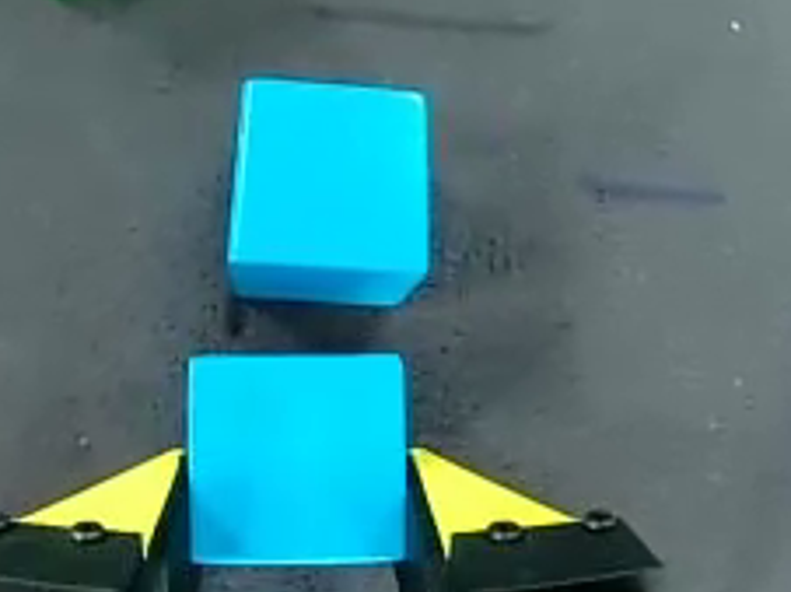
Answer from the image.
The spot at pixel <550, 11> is 0.000 m above the table.
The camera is 0.132 m above the table.
